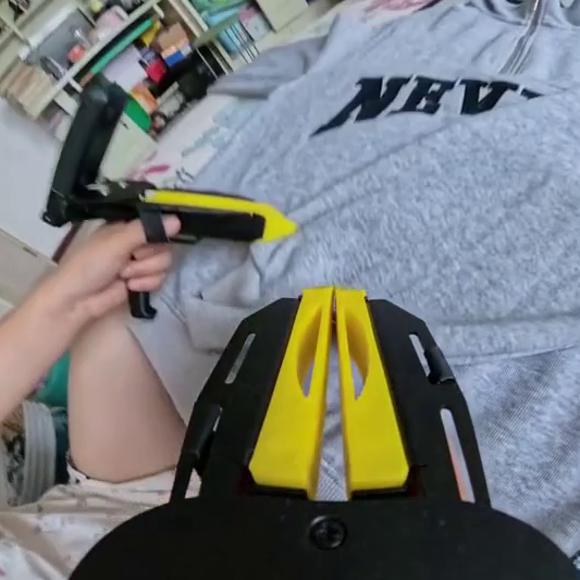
**For this image, is the camera closer to point [63, 172] or not, when compared with point [187, 82]?**
Yep

**Point [533, 223] closer than point [163, 225]?**
Yep

**From point [344, 242], how far is point [266, 157], in centimetres? Digits only.**
23.6

**Could you estimate how far point [283, 249] is from the camera, in centimetres? Digits only.**
29.2

**Depth to point [266, 157], please. Give it in centimetres. Digits only.**
42.8

**Tell me the distance between the camera and point [344, 242]. Give it in centimetres. Digits only.**
26.8

